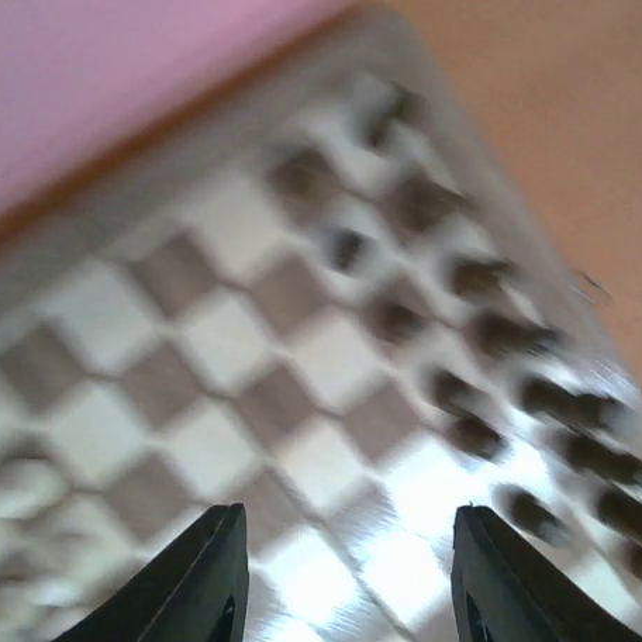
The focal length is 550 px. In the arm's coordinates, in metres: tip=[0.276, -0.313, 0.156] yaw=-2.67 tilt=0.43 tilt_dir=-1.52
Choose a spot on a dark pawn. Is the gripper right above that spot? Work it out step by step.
Dark pawn: at (639, 521)
Going straight down, the gripper lands at: (296, 418)
Offset right in the image: about 0.129 m
Offset up in the image: about -0.040 m
Image right, in the arm's axes = (cos(yaw), sin(yaw)) = (cos(-2.67), sin(-2.67)) = (-0.891, -0.454)
Image up, in the arm's axes = (-sin(yaw), cos(yaw)) = (0.454, -0.891)
Move = offset right * image right + offset up * image up = 0.129 * (-0.891, -0.454) + (-0.040) * (0.454, -0.891) = (-0.133, -0.023) m
Goal = tip + move = (0.276, -0.313) + (-0.133, -0.023) = (0.143, -0.336) m
Length of the move = sqrt((-0.133)^2 + (-0.023)^2) = 0.135 m
Lined up (within 0.02 m)? 0.135 >= 0.02, so no
